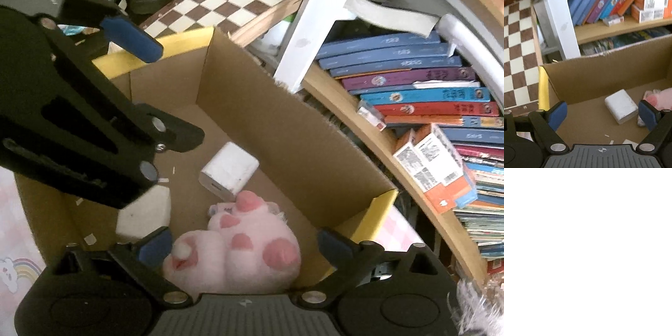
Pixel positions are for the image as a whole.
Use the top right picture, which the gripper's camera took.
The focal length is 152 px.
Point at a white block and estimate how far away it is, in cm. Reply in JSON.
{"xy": [621, 106], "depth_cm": 25.4}
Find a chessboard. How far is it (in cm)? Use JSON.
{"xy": [509, 56], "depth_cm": 27.1}
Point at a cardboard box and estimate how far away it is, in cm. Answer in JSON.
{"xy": [623, 64], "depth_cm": 25.2}
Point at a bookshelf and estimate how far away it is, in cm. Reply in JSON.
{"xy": [643, 22], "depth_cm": 41.8}
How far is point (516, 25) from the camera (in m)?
0.292
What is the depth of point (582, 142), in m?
0.239
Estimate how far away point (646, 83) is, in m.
0.312
